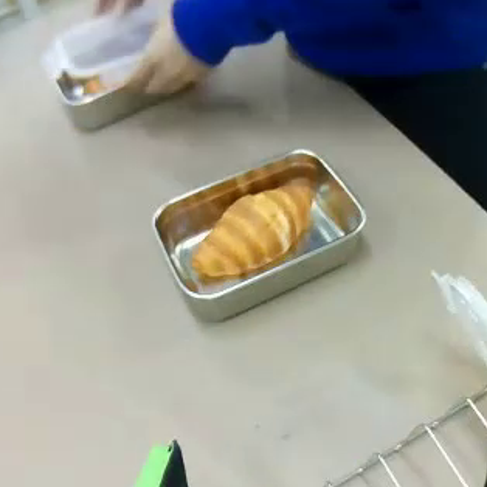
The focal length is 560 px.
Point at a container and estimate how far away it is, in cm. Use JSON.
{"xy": [182, 224], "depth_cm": 55.9}
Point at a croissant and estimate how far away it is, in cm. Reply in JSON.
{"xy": [261, 227], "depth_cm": 54.0}
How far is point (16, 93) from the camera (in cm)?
76.2
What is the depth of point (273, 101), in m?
0.702
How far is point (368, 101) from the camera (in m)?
0.749
